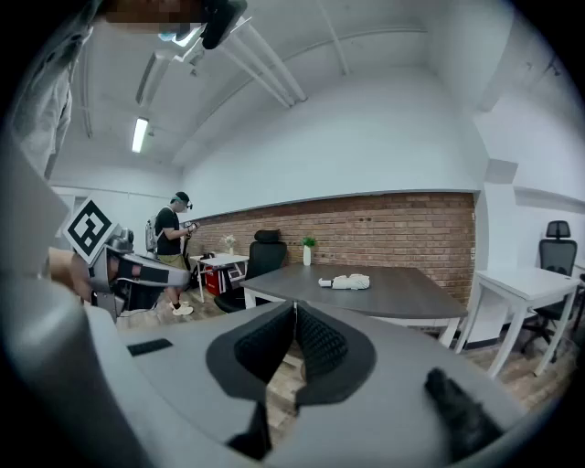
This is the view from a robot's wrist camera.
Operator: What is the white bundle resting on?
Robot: It is resting on a dark-topped table.
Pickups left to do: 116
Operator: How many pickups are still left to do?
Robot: There are 116 pickups left to do.
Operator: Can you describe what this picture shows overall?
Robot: This is a fisheye view of a bright indoor room, with dark gripper jaws in the foreground pointing toward a dark-topped table. A white bundle and a white vase with a green plant are near the wall behind, which is brick below and white above. A person in a dark top and cap stands on the left, and there are office chairs and white desks around the room.
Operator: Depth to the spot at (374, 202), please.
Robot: approximately 120 cm
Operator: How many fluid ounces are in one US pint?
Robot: 16 fluid ounces
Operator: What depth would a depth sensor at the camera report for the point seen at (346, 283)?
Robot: approximately 73 cm
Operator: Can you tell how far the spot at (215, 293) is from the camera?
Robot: approximately 211 cm
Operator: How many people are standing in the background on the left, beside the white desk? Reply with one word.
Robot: One
